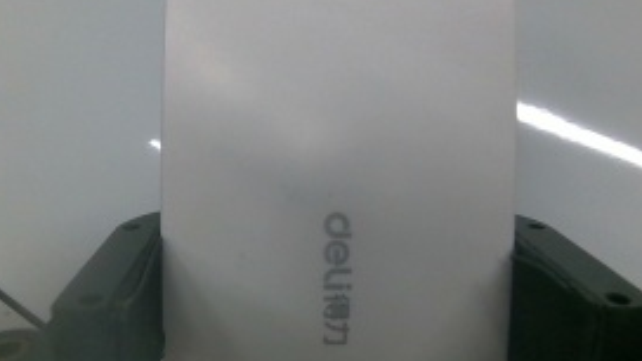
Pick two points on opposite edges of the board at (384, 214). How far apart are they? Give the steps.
True span ≈ 5.8 cm
Opposite edges: (164, 214), (513, 214)
Apparent span = 513 − 164 = 349 px
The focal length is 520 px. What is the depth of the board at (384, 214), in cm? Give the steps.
Depth = focal length × true span / apparent span = 520 × 5.8 / 349 = 8.6 cm
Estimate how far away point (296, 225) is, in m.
0.084
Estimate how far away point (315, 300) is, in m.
0.084
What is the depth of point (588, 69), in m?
0.130
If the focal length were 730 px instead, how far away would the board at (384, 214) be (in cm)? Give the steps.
Depth = focal length × true span / apparent span = 730 × 5.8 / 349 = 12.1 cm
